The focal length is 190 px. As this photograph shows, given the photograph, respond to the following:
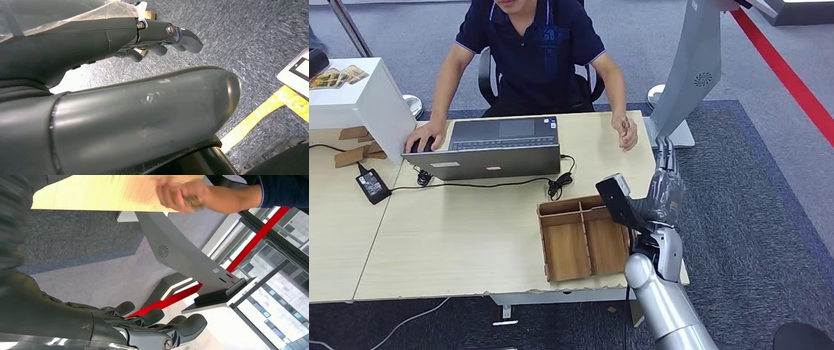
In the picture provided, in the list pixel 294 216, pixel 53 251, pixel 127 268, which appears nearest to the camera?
pixel 53 251

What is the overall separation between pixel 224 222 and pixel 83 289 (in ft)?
8.855

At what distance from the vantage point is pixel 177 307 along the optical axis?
3.410 m

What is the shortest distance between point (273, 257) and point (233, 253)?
97.9 cm

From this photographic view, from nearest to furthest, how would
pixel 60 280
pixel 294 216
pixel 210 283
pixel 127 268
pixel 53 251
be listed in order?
pixel 210 283 < pixel 53 251 < pixel 60 280 < pixel 127 268 < pixel 294 216

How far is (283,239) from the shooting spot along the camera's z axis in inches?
118.64

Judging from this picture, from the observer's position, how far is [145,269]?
273.0cm

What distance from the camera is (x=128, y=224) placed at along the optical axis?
1745 millimetres

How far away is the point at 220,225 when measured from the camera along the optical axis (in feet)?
11.529

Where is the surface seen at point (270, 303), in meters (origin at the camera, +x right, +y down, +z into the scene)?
(2.144, 0.770, 3.517)

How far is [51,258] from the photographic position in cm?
146.6

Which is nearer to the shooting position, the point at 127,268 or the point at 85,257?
the point at 85,257

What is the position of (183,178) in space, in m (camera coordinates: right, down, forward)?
(0.074, -0.216, 0.494)

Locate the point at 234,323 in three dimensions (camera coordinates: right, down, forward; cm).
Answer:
(149.9, 113.9, 356.2)

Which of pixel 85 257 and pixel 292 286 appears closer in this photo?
pixel 85 257

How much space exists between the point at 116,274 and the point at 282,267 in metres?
2.871

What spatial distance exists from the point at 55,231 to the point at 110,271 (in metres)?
0.936

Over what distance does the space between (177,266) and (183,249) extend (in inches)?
4.55

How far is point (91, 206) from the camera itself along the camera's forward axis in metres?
0.373

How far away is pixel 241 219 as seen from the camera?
3562 millimetres

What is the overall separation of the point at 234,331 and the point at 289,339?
96.7cm

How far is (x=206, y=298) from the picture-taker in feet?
3.698

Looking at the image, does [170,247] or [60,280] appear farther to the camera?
[60,280]
